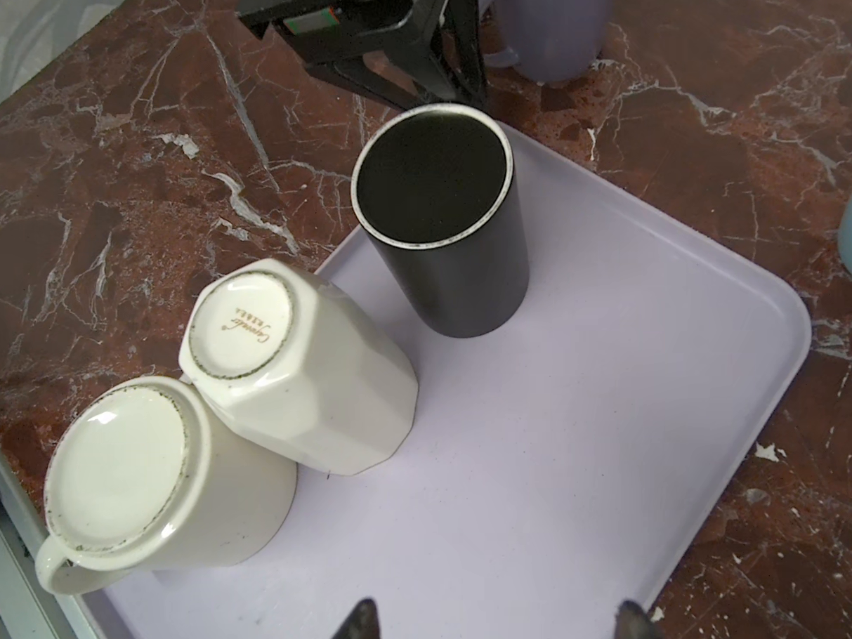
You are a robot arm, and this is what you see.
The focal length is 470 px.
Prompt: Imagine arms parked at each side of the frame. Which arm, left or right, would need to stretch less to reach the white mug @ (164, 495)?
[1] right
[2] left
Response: [2]

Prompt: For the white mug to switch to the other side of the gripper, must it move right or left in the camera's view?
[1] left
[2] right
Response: [2]

